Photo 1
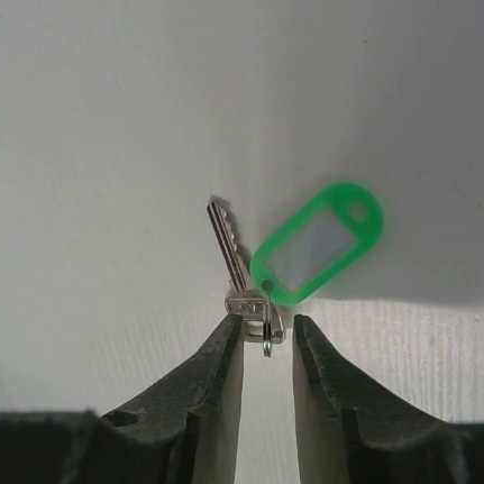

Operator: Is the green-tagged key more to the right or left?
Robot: right
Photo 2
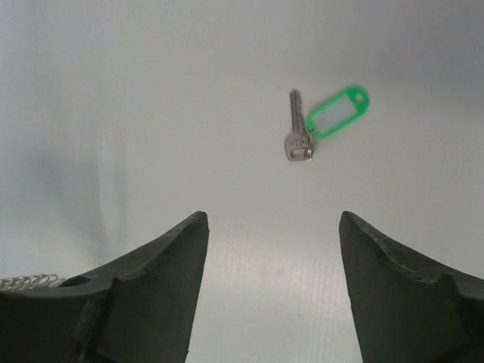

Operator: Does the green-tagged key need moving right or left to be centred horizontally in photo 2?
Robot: left
